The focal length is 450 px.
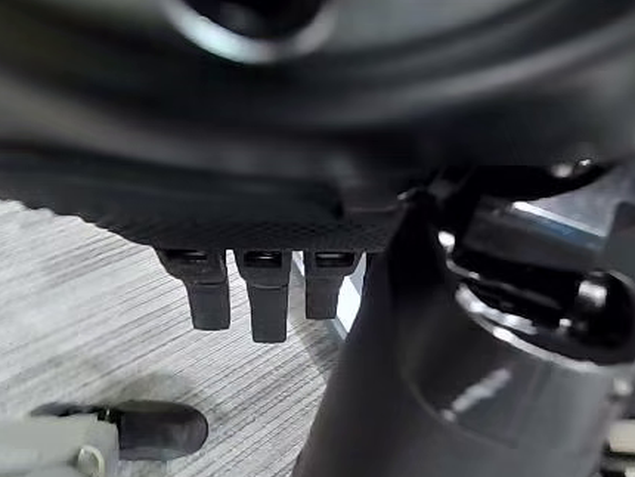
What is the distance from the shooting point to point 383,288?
80mm

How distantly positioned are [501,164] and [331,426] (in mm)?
62

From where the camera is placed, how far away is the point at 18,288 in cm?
56.5

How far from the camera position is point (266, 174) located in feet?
0.215

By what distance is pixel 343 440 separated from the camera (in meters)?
0.087

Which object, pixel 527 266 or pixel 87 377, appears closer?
pixel 527 266

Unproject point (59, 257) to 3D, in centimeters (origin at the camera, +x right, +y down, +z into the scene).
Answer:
(-32.9, 2.7, 59.1)

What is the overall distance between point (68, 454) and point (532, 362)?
322 mm

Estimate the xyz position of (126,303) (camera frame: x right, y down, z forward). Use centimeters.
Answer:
(-25.5, 8.8, 60.3)

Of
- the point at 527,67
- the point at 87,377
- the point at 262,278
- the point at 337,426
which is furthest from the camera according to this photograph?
the point at 87,377

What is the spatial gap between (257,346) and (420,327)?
0.608 metres

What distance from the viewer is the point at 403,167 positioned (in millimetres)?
64

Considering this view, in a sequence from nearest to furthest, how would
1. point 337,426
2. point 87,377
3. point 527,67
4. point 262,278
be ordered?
1. point 527,67
2. point 337,426
3. point 262,278
4. point 87,377

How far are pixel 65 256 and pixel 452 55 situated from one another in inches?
25.15

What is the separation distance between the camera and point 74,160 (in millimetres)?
64

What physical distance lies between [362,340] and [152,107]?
54 millimetres

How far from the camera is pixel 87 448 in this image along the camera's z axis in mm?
311

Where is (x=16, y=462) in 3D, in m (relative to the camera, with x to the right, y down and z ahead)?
(-0.173, 0.129, 0.250)

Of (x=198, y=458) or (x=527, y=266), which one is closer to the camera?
(x=527, y=266)

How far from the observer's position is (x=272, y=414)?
0.635m

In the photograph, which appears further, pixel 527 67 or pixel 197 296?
pixel 197 296

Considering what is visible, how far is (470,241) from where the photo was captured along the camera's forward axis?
7.0 cm

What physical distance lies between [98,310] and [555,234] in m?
0.621
